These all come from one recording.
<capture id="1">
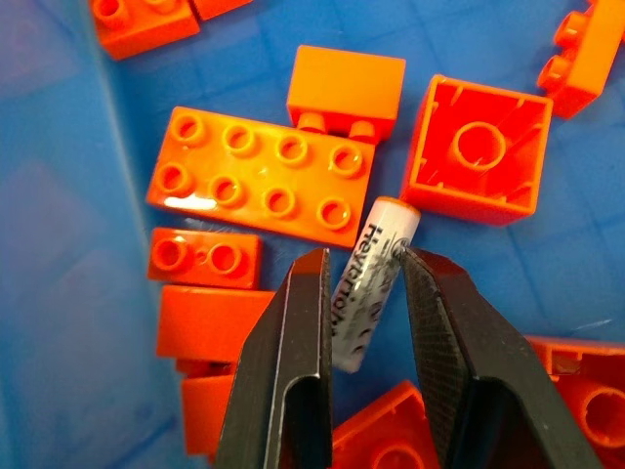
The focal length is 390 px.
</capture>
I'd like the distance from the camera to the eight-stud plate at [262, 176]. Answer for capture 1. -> Approximately 11.1 centimeters
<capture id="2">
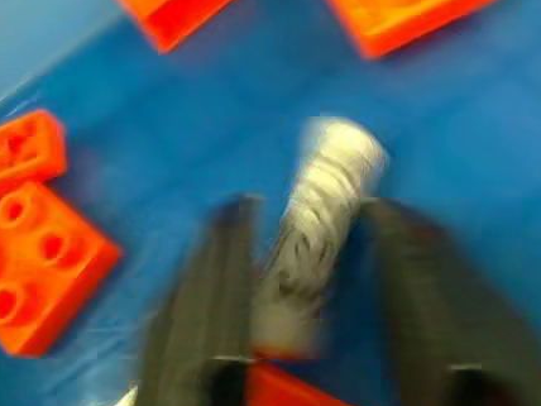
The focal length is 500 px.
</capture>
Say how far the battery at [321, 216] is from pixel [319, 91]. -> Approximately 4.0 centimeters
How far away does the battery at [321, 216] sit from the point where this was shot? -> Approximately 10.3 centimeters
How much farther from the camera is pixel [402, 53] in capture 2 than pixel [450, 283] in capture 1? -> 4.9 centimeters
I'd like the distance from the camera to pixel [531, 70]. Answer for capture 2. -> Approximately 11.6 centimeters
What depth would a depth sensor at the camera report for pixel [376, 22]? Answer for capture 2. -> Approximately 11.8 centimeters
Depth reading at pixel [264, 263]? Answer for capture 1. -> Approximately 11.6 centimeters
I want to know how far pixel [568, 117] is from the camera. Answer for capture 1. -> Approximately 12.0 centimeters
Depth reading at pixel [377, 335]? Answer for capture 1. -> Approximately 11.2 centimeters
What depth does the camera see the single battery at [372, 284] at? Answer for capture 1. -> Approximately 10.4 centimeters
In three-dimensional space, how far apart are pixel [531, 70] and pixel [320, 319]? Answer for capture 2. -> Approximately 7.4 centimeters
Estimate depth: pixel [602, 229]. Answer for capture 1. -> Approximately 11.4 centimeters
